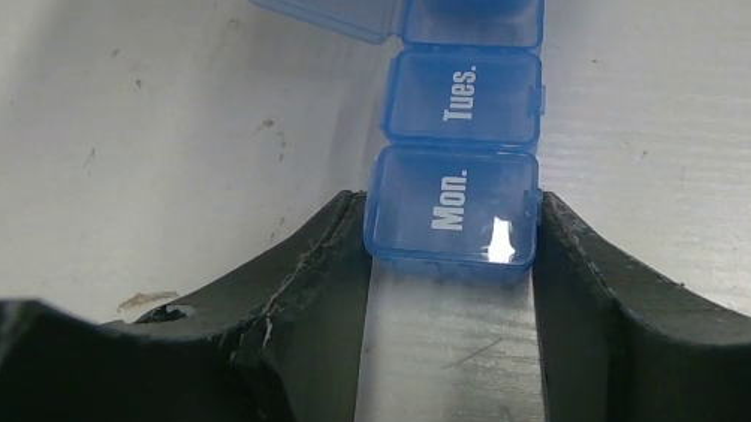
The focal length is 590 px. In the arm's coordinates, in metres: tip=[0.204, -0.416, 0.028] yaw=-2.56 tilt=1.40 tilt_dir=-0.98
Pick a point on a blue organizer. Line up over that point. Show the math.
Blue organizer: at (454, 204)
Where the gripper would land: (452, 207)
Error right in the image ~ 0.001 m
Error up in the image ~ -0.007 m
Image right, in the arm's axes = (cos(yaw), sin(yaw)) = (cos(-2.56), sin(-2.56)) = (-0.836, -0.549)
Image up, in the arm's axes = (-sin(yaw), cos(yaw)) = (0.549, -0.836)
Move = error right * image right + error up * image up = 0.001 * (-0.836, -0.549) + (-0.007) * (0.549, -0.836) = (-0.005, 0.005) m
Goal = tip + move = (0.204, -0.416) + (-0.005, 0.005) = (0.199, -0.411) m
Distance to move = sqrt((-0.005)**2 + 0.005**2) = 0.007 m
Lined up to begin with (within 0.02 m)? 0.007 < 0.02, so yes
